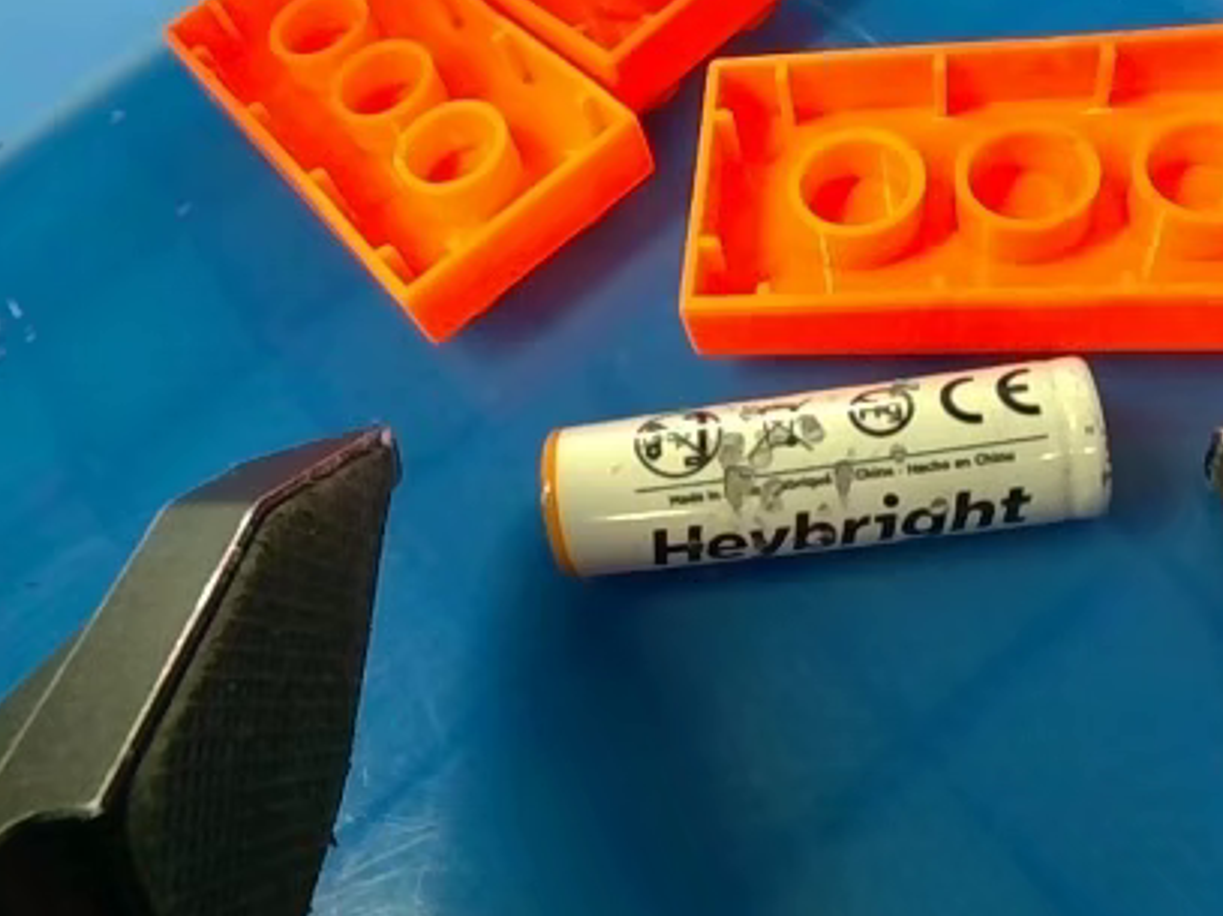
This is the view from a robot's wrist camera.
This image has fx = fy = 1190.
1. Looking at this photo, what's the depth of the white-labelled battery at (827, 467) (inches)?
4.1in.
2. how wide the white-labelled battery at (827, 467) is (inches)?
0.6in.
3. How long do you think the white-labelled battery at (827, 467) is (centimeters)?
4.8cm.
